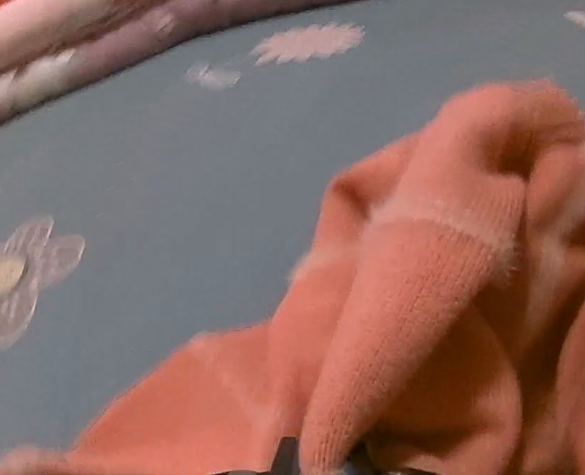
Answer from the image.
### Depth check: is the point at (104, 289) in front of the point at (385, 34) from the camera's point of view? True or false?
True.

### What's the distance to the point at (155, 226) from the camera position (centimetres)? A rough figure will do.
42

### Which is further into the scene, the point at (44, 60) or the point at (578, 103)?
point at (44, 60)

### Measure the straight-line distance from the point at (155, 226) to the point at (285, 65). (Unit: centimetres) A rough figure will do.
31

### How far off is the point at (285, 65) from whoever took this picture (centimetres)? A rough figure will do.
63

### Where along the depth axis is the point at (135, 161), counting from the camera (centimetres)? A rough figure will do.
53

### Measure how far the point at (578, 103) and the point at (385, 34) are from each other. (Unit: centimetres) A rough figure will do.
30

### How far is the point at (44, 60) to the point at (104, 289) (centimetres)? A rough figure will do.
62

